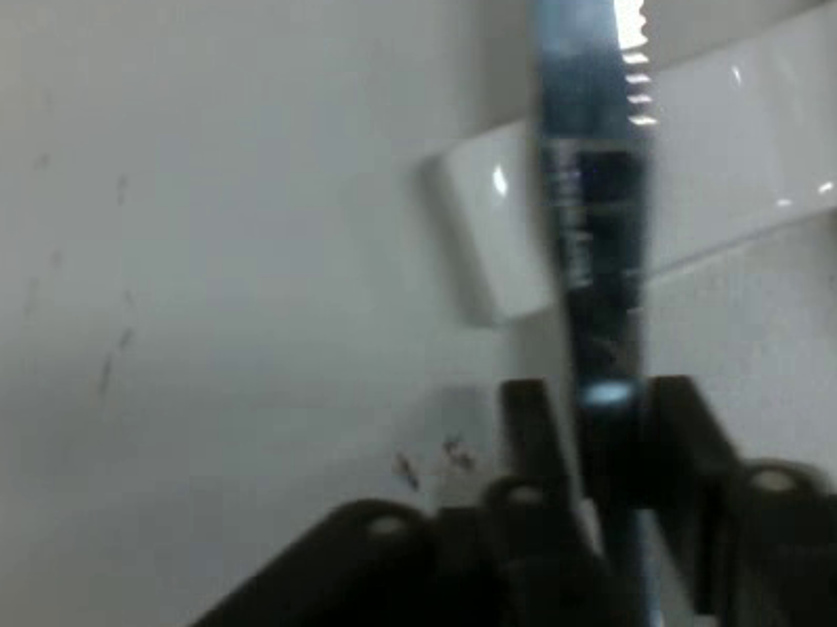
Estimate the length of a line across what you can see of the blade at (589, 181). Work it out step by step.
Actual span ≈ 1.5 cm
Edges: (545, 184), (646, 179)
Span in pixels = √((646 − 545)² + (184 − 179)²) = 101 px
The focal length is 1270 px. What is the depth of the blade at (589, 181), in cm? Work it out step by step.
Distance from the camera = focal length × actual span / span in pixels = 1270 × 1.5 / 101 = 18.9 cm
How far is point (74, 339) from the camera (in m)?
0.225
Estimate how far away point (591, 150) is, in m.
0.184
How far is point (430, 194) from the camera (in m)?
0.220
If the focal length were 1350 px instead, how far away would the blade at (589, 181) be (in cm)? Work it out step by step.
Distance from the camera = focal length × actual span / span in pixels = 1350 × 1.5 / 101 = 20.0 cm
